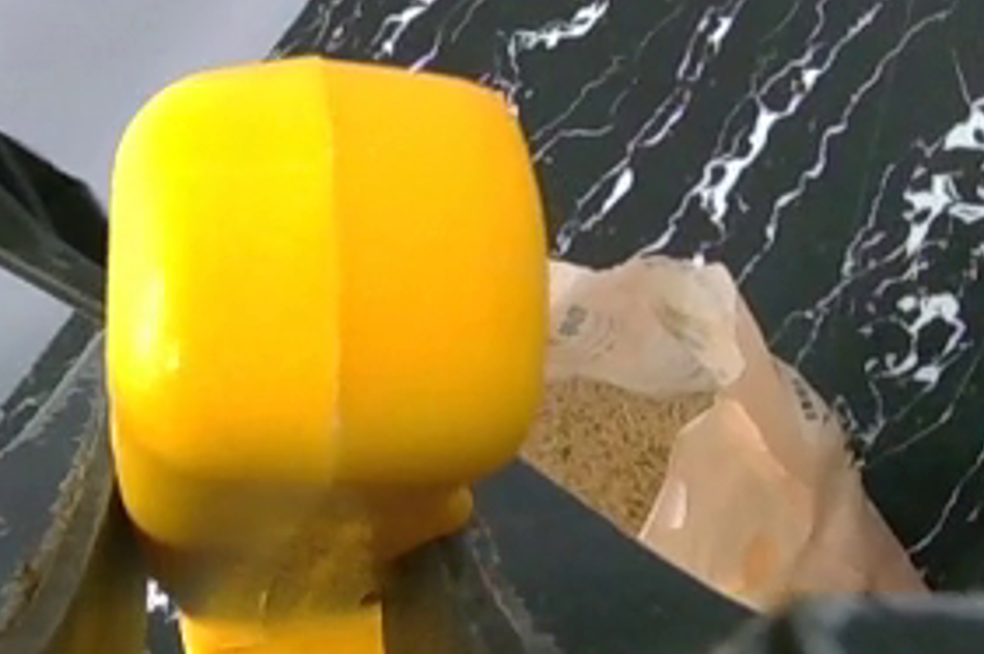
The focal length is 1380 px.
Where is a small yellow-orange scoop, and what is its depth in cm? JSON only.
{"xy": [327, 295], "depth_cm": 8.1}
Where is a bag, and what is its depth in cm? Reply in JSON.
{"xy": [702, 442], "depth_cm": 39.8}
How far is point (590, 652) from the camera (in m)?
0.07
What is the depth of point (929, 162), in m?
0.60
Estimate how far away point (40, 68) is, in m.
0.96
